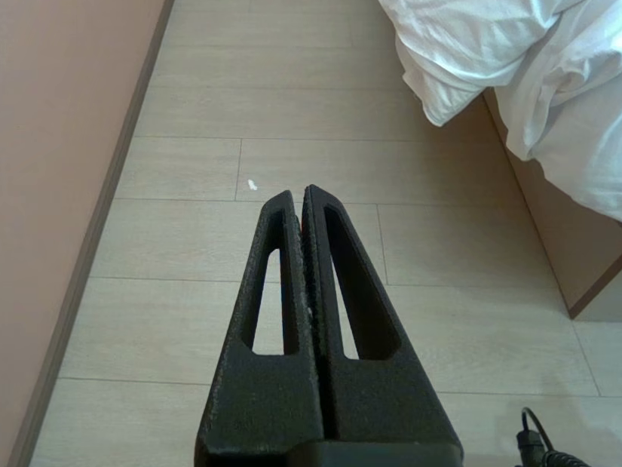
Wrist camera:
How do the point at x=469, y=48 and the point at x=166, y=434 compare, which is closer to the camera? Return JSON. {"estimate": "point at x=469, y=48"}
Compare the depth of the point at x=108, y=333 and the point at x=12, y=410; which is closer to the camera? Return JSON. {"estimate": "point at x=12, y=410"}
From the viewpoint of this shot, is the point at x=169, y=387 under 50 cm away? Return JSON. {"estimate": false}
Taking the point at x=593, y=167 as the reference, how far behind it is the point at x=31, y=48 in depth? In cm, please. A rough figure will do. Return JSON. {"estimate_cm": 9}
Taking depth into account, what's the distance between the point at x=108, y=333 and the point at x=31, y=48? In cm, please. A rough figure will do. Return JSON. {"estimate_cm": 47}
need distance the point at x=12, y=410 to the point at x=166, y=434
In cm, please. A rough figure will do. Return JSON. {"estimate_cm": 22}
